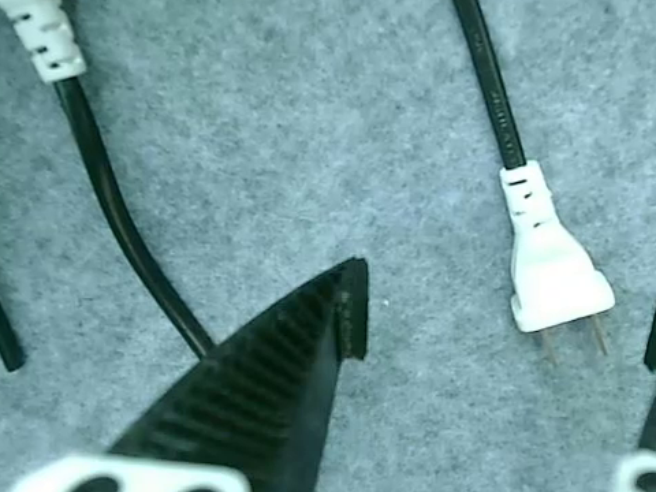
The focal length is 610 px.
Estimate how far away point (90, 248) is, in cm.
16.5
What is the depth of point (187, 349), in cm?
17.3
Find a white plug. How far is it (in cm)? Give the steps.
Position in the image: (558, 283)
Opposite edges: (518, 169), (568, 320)
Apparent span = √((568 - 518)² + (320 - 169)²) = 159 px
Real span ≈ 3.8 cm
Distance from the camera = focal length × real span / apparent span = 610 × 3.8 / 159 = 14.6 cm
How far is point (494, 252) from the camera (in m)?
0.16
